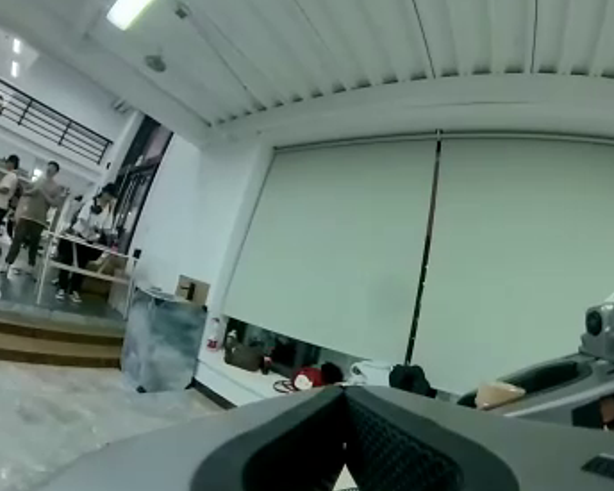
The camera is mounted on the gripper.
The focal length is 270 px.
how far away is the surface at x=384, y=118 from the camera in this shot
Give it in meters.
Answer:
2.01
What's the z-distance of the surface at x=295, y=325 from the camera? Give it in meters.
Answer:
2.12
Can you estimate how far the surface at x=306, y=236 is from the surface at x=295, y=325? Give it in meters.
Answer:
0.76
